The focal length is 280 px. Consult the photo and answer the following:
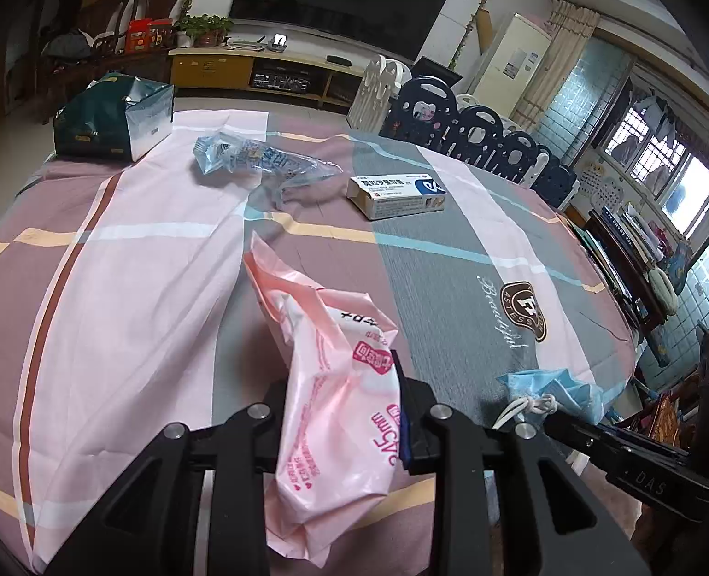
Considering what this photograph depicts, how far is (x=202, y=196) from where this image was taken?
0.210 metres

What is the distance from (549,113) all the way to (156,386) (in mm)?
3390

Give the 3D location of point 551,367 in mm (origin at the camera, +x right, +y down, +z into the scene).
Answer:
(202, 81, 230)

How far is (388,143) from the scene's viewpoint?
43.7 cm

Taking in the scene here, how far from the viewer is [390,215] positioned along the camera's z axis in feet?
0.926

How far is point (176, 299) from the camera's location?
14.5 centimetres

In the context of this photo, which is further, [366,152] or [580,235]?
[580,235]

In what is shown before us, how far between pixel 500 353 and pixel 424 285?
9.0 centimetres

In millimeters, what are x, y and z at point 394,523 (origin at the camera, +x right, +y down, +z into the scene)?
(22, 123, 109)

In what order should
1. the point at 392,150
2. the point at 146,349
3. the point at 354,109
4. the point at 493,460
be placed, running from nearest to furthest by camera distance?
the point at 493,460 → the point at 146,349 → the point at 392,150 → the point at 354,109

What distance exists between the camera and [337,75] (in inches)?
67.37

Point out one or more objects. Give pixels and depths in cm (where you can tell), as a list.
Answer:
- crumpled pink plastic bag [337, 398]: 8.1 cm
- dark green box [111, 117]
- crumpled clear blue wrapper [263, 163]
- striped tablecloth [130, 250]: 15.4 cm

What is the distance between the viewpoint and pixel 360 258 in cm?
22.9

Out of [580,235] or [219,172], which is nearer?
[219,172]

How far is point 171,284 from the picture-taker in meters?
0.152

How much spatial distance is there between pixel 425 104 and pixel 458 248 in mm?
1317

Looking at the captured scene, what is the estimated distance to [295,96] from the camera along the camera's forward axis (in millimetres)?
1914

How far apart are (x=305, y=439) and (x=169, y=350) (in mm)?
95
